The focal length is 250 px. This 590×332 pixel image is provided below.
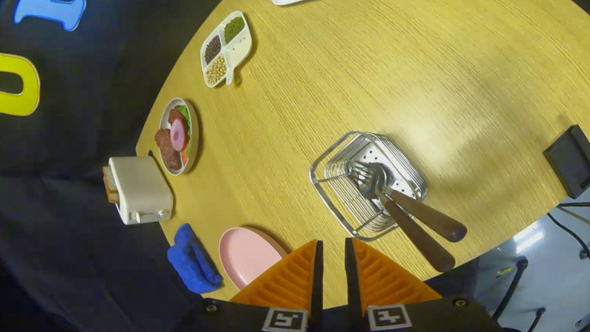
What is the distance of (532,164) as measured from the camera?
0.171m

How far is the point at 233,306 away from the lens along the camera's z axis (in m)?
0.076

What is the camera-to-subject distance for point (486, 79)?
200 millimetres

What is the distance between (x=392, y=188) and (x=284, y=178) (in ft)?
0.579

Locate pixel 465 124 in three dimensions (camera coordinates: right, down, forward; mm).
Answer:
(188, -49, 223)

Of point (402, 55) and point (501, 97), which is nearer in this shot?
point (501, 97)

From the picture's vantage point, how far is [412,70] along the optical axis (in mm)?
258

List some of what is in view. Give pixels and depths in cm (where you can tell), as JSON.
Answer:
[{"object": "wire cutlery holder", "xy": [364, 183]}, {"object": "pink plate", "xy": [249, 254], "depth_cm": 45.1}]

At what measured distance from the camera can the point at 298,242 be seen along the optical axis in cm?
37.8

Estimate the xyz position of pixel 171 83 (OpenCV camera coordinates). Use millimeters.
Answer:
(-381, -266, 633)

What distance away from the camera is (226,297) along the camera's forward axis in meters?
0.535

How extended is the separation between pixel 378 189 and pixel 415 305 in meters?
0.213

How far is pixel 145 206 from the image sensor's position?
555 mm

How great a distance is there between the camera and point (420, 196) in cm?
25.1

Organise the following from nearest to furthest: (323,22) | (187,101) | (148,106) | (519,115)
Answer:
(519,115) < (323,22) < (187,101) < (148,106)

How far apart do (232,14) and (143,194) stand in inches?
21.77

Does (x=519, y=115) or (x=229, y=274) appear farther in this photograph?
(x=229, y=274)

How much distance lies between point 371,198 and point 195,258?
468 mm
